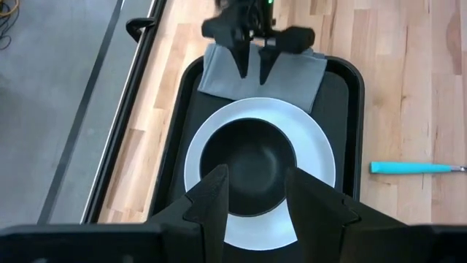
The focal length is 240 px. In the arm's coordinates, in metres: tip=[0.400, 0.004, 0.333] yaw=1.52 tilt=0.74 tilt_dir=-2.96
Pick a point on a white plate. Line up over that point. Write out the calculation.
White plate: pixel (263, 232)
Where the gripper would land: (281, 211)
Offset right in the picture: about -0.031 m
Offset up in the picture: about -0.033 m
Picture right, in the arm's axes = (cos(yaw), sin(yaw)) = (cos(1.52), sin(1.52)) = (0.051, 0.999)
Picture up, in the arm's axes = (-sin(yaw), cos(yaw)) = (-0.999, 0.051)
Move = offset right * picture right + offset up * picture up = -0.031 * (0.051, 0.999) + (-0.033) * (-0.999, 0.051) = (0.031, -0.033) m
New position = tip + move = (0.400, 0.004) + (0.031, -0.033) = (0.431, -0.029) m
Length of the move = sqrt(0.031^2 + (-0.033)^2) = 0.045 m
Already lined up (within 0.02 m)? 0.045 >= 0.02, so no
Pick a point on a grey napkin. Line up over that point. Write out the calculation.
Grey napkin: pixel (290, 86)
Where the gripper would land: (281, 211)
Offset right in the picture: about 0.034 m
Offset up in the picture: about 0.221 m
Picture right, in the arm's axes = (cos(yaw), sin(yaw)) = (cos(1.52), sin(1.52)) = (0.051, 0.999)
Picture up, in the arm's axes = (-sin(yaw), cos(yaw)) = (-0.999, 0.051)
Move = offset right * picture right + offset up * picture up = 0.034 * (0.051, 0.999) + 0.221 * (-0.999, 0.051) = (-0.219, 0.045) m
New position = tip + move = (0.400, 0.004) + (-0.219, 0.045) = (0.181, 0.049) m
Length of the move = sqrt((-0.219)^2 + 0.045^2) = 0.224 m
Already lined up (within 0.02 m)? 0.224 >= 0.02, so no
